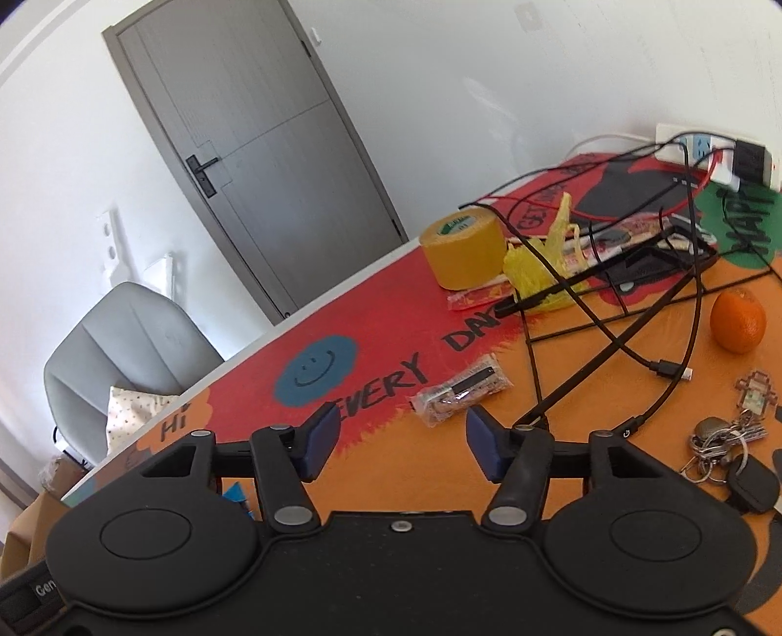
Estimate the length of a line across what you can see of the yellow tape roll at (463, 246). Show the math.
Real size ≈ 7.6 cm
Edge pixels: (429, 265), (502, 234)
Apparent size = sqrt((502 - 429)^2 + (265 - 234)^2) = 79 px
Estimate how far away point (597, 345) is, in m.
0.225
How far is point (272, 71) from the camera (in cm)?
135.6
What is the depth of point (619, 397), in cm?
18.9
